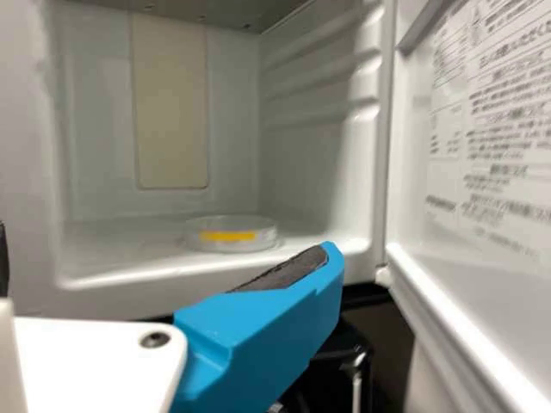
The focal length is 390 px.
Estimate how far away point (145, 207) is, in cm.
52.4
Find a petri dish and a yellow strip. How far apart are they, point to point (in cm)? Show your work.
Petri dish: at (253, 237), depth ~ 34.3 cm
Yellow strip: at (207, 236), depth ~ 34.4 cm
Gap across the image ~ 4.1 cm
Depth gap = 34.4 - 34.3 = 0.1 cm
Distance = sqrt(gap across the image**2 + depth gap**2) = sqrt(4.1**2 + 0.1**2) = 4.1 cm
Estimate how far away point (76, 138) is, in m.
0.488
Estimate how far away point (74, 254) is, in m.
0.334
